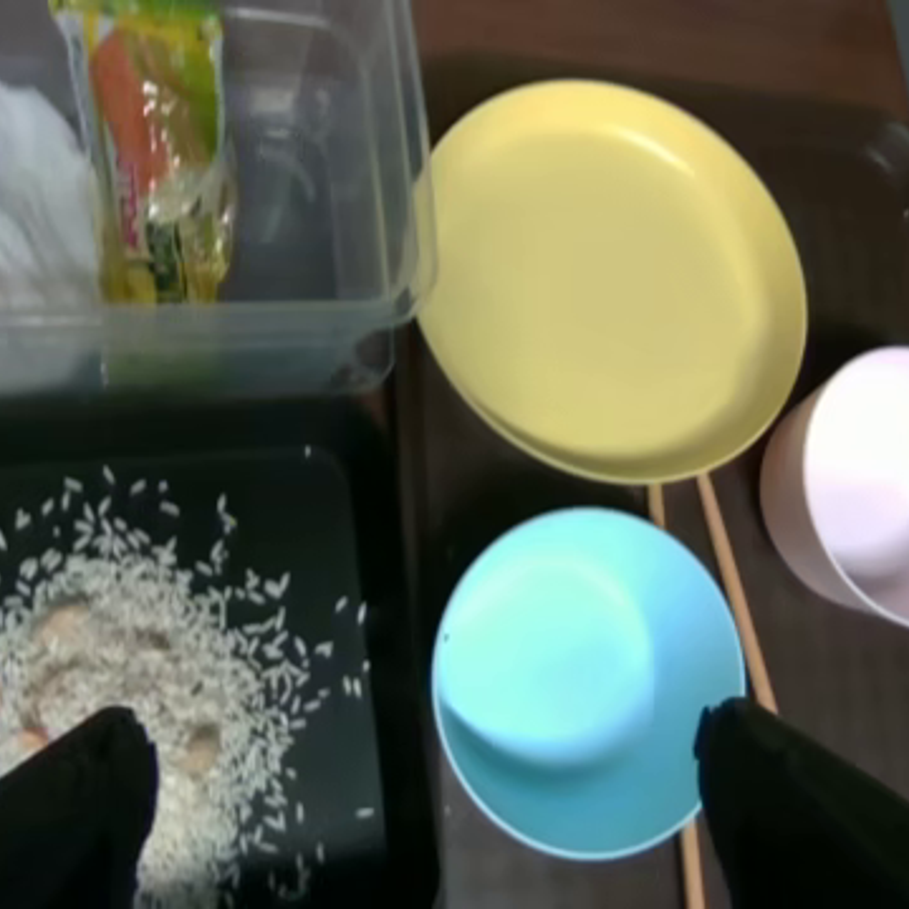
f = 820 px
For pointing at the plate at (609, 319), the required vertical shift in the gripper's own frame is down.
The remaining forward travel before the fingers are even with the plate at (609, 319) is 28.6 cm.
